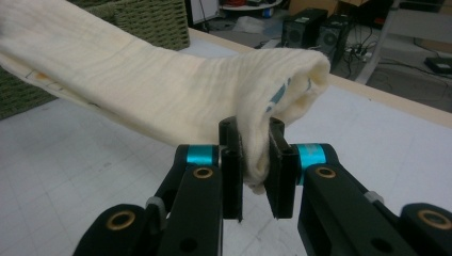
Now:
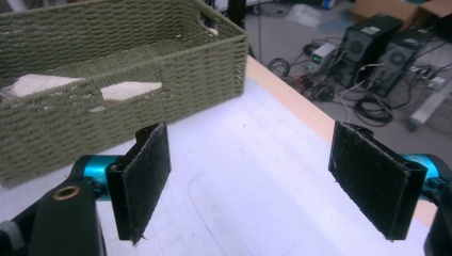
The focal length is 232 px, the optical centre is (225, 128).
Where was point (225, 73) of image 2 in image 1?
[170, 22]
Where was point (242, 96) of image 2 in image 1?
[189, 47]
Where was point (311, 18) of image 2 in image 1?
[256, 26]
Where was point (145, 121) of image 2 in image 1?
hidden
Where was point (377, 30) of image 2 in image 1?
[308, 19]
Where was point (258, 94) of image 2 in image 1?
[203, 44]
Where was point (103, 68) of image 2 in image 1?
hidden
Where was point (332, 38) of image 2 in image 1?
[276, 39]
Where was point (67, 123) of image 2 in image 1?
hidden
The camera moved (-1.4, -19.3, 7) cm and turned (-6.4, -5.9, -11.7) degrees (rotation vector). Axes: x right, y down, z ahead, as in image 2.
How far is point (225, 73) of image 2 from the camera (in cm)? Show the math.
Same point in image 1: (170, 22)
Lens distortion: small
With the camera's turn undone = (170, 22) rotated by (6.4, 5.9, 11.7) degrees = (218, -16)
Shift in y = -16 − 73 = -89 px
Pixels from centre = -16 − 128 = -144 px
Depth = (focal length × move down − pixels from centre × move ahead) / shift = (232 × (-19.3) − (-144) × 7) / (-89) = (-4477.6 − (-1008)) / (-89) = -3469.6 / (-89) = 39.0 cm
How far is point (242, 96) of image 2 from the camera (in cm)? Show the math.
Same point in image 1: (189, 47)
Lens distortion: small
With the camera's turn undone = (189, 47) rotated by (6.4, 5.9, 11.7) degrees = (232, 14)
Shift in y = 14 − 96 = -82 px
Pixels from centre = 14 − 128 = -114 px
Depth = (focal length × move down − pixels from centre × move ahead) / shift = (232 × (-19.3) − (-114) × 7) / (-82) = (-4477.6 − (-798)) / (-82) = -3679.6 / (-82) = 44.9 cm
